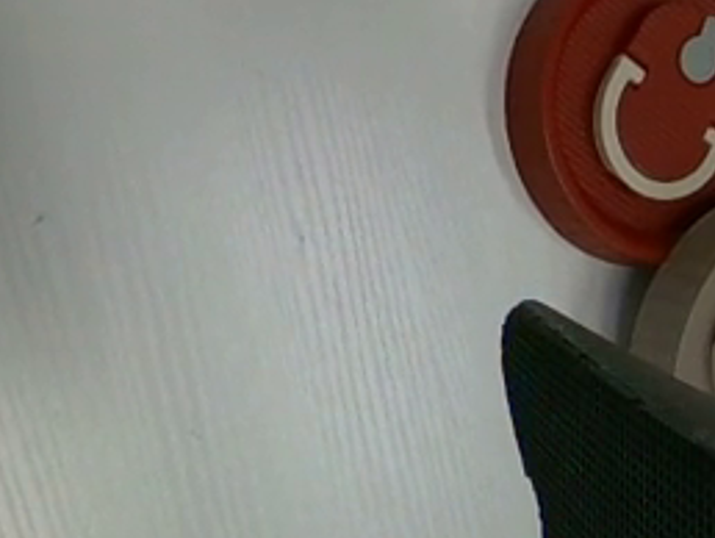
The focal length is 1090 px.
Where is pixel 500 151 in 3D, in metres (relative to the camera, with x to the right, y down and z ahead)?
(0.049, -0.042, 0.390)

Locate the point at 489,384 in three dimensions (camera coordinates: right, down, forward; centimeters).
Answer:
(4.4, 3.9, 39.2)

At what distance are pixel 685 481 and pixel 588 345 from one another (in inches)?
1.29

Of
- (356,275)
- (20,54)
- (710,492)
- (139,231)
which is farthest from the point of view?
(356,275)

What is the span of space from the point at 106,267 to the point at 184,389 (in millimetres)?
46

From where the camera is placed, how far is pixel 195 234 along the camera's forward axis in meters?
0.342

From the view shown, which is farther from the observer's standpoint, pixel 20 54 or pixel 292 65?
pixel 292 65

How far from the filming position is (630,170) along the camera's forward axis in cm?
39.4

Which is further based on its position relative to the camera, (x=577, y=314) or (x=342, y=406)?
(x=577, y=314)

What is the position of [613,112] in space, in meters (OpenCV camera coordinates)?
(0.087, -0.055, 0.390)

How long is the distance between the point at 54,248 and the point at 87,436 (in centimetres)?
5.9

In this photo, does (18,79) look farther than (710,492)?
Yes

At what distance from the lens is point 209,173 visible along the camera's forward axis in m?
0.342

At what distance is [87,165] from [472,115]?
0.137 metres

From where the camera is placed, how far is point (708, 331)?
1.301ft

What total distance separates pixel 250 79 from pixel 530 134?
3.94 inches

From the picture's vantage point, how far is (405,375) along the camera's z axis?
0.378 metres

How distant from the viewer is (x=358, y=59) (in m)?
0.364

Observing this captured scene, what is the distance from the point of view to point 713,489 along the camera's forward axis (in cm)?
9.6

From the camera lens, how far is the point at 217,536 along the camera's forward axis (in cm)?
35.1

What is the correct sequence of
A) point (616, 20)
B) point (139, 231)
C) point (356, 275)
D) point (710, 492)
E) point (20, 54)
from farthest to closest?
point (616, 20) > point (356, 275) > point (139, 231) > point (20, 54) > point (710, 492)

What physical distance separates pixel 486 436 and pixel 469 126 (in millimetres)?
108

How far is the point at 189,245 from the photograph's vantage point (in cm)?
34.1
